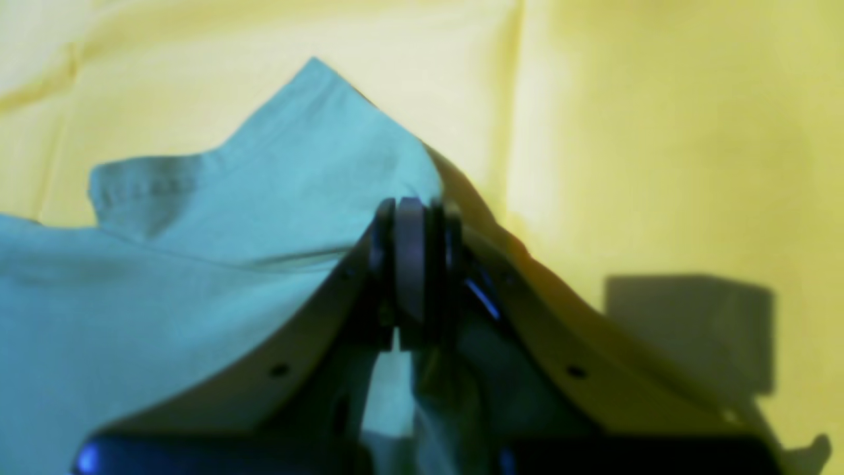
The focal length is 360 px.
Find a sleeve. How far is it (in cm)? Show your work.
Position in the image: (144, 191)
Opposite edges: (151, 246), (396, 123)
Size in the image = √((396 − 151)² + (246 − 123)²) = 274 px
True size ≈ 12.4 cm
Distance = focal length × true size / size in the image = 360 × 12.4 / 274 = 16.3 cm
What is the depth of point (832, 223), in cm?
11.4
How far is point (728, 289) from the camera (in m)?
0.119
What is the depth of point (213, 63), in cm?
19.5
